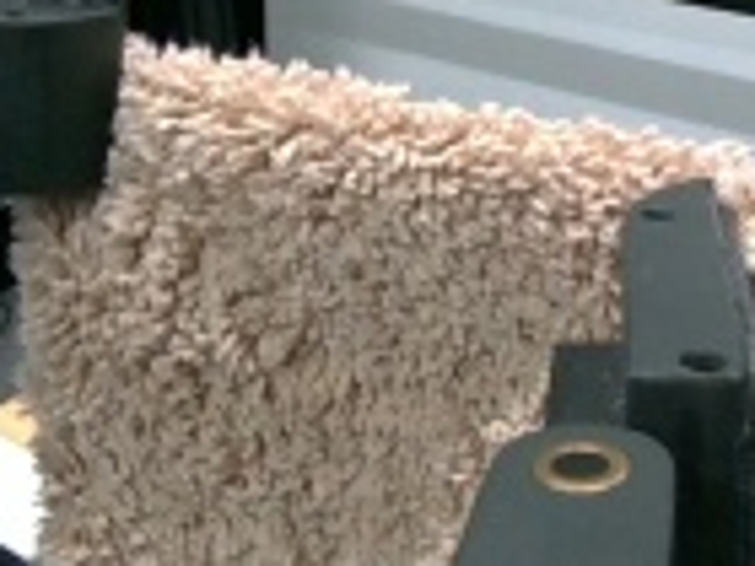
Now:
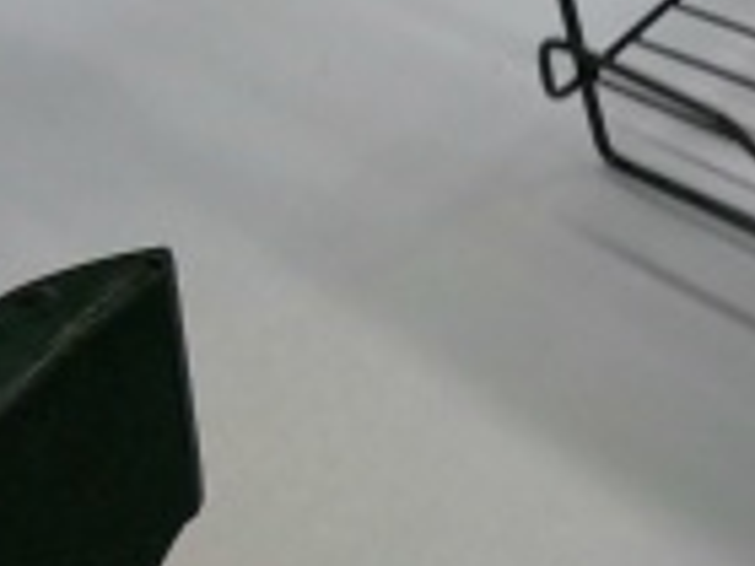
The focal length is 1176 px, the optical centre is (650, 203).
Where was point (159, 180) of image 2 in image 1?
out of view
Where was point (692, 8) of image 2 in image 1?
out of view
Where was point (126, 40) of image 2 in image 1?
out of view
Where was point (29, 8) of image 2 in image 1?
out of view
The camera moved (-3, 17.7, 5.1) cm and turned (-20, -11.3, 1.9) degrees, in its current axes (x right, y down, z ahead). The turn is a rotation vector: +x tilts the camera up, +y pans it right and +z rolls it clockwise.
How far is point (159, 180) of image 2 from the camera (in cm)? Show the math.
In image 1: out of view, so can't triangulate
Estimated depth ≈ 35.6 cm
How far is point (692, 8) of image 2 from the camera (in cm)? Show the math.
In image 1: out of view, so can't triangulate
Estimated depth ≈ 38.0 cm
